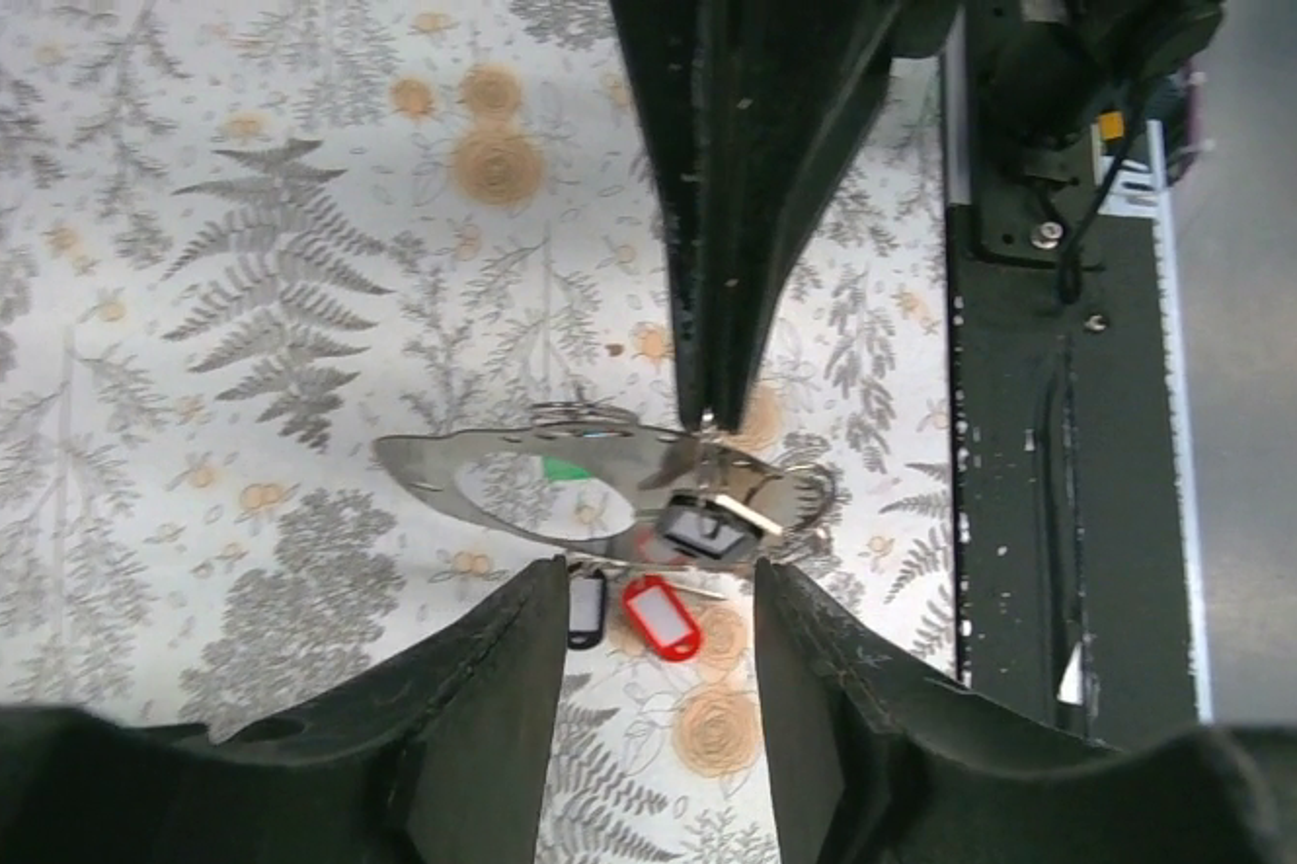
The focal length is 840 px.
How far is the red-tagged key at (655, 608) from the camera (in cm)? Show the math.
True size ≈ 4.1 cm
Opposite edges: (636, 582), (689, 656)
Apparent size = √((689 − 636)² + (656 − 582)²) = 91 px
Depth = focal length × true size / apparent size = 840 × 4.1 / 91 = 37.8 cm
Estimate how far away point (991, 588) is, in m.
0.405
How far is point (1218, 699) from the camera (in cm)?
40.8
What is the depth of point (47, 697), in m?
0.339
